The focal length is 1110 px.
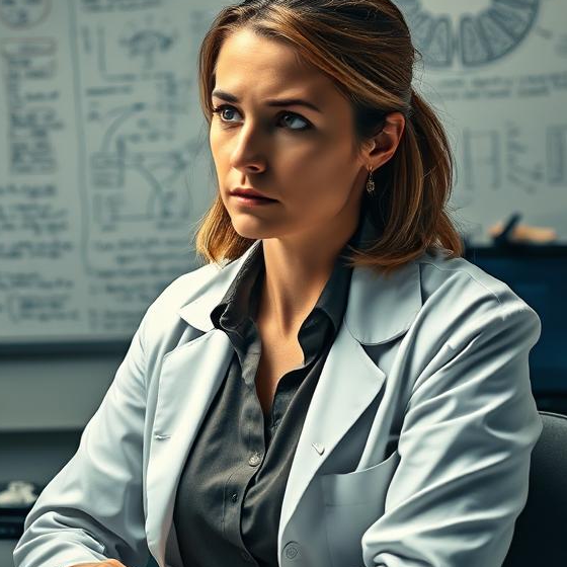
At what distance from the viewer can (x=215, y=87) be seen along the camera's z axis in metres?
1.43

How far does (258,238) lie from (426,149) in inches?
10.8

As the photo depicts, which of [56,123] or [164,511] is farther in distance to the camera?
[56,123]

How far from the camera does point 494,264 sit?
2713 mm

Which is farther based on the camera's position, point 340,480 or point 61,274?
point 61,274

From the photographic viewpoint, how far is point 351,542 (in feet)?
4.21

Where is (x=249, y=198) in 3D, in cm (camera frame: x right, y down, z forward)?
(-4, -10, 134)

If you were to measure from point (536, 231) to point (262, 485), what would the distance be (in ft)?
5.47

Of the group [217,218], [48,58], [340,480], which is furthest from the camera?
[48,58]

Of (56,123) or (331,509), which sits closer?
(331,509)

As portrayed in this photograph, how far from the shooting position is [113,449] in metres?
1.48

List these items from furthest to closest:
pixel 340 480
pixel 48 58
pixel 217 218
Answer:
pixel 48 58, pixel 217 218, pixel 340 480

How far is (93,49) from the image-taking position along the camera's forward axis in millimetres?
2893

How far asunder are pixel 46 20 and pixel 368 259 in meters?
1.76

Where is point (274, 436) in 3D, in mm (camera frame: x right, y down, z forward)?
(-11, 190, 1378)

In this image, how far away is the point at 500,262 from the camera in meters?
2.71

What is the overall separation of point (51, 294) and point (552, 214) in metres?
1.34

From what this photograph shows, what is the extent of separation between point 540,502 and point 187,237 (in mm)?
1690

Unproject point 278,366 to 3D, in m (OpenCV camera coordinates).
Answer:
(-0.01, 0.11, 1.46)

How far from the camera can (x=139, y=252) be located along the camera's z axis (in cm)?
292

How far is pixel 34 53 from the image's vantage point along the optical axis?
289cm

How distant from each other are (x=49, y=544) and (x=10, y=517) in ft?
1.95

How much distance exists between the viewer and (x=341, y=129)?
53.8 inches
